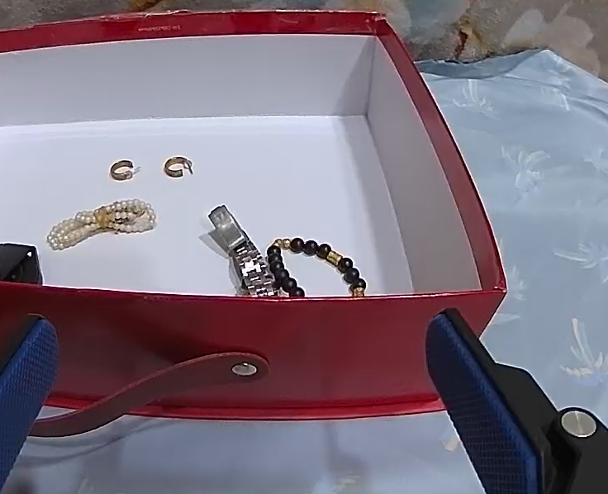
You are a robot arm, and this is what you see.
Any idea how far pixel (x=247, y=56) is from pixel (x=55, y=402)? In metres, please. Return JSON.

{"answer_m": 0.265}

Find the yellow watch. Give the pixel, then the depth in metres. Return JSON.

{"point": null, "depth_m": null}

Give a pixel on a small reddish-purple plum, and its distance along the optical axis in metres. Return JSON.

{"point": null, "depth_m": null}

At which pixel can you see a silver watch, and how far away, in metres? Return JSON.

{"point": [242, 254], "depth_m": 0.287}

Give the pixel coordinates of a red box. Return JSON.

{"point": [159, 340]}

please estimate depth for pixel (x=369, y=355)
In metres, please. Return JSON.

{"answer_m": 0.199}

